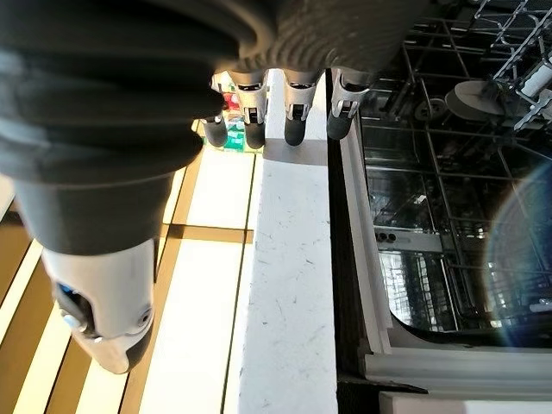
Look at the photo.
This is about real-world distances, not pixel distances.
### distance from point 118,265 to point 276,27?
6.9 cm

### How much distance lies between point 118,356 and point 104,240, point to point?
4.5 cm

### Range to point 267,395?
9.4 cm

